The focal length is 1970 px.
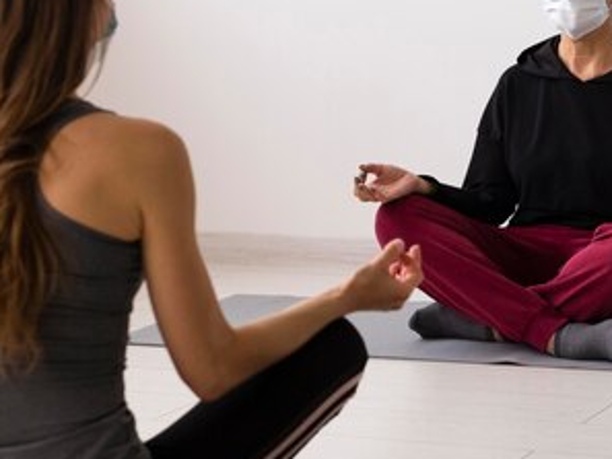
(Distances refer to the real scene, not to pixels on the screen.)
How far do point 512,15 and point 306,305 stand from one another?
2859mm

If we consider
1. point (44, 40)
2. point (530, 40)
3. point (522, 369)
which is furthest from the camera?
point (530, 40)

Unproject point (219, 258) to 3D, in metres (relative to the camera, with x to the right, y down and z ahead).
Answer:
(-0.25, 0.08, 5.63)

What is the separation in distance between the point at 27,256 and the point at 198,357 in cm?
23

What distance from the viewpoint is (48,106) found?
224 cm

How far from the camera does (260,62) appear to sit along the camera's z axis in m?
5.50

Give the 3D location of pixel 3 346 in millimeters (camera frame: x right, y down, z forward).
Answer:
(-339, 131, 2224)

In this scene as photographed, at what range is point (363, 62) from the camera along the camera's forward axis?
17.6 ft

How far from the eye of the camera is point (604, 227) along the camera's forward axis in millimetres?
4133

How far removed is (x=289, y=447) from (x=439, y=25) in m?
2.95

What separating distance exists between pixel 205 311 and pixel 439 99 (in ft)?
10.1

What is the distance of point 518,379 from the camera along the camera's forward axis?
3.82m

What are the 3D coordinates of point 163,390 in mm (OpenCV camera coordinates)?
(-273, 308, 3800)

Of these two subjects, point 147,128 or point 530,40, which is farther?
point 530,40

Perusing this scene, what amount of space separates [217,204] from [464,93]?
84cm

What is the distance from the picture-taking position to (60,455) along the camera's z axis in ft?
7.50

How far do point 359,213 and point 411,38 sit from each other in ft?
1.67

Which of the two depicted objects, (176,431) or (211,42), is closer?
(176,431)

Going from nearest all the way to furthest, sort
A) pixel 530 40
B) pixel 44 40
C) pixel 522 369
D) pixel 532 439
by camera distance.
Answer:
pixel 44 40 < pixel 532 439 < pixel 522 369 < pixel 530 40

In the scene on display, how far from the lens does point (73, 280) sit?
225 centimetres

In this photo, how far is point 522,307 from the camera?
13.4ft

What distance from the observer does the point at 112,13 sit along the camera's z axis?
7.55 feet

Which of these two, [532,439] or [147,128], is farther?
[532,439]
